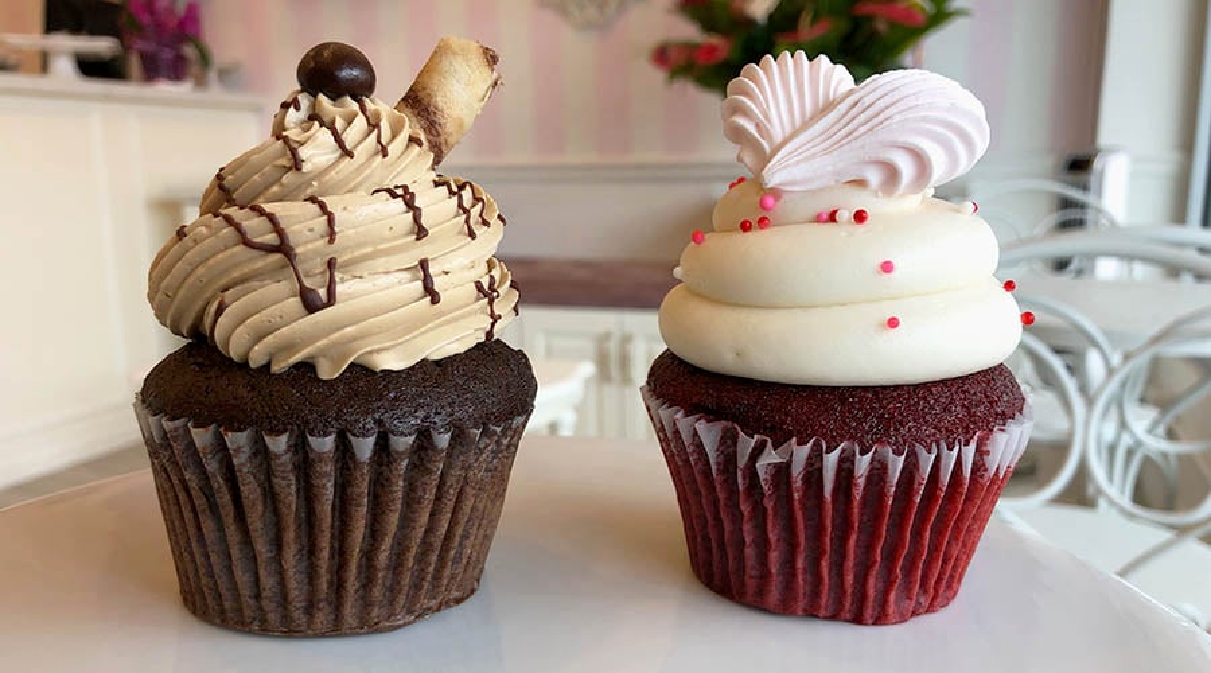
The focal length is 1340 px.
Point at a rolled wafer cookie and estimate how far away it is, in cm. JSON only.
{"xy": [451, 92], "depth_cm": 25.1}
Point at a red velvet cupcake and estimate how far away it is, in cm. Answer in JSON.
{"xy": [841, 351], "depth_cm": 23.1}
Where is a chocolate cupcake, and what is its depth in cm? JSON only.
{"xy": [337, 362], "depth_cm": 22.8}
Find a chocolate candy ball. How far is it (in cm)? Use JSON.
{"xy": [335, 72], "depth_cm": 24.2}
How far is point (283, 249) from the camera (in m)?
0.226
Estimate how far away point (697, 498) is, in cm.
25.8
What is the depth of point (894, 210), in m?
0.242
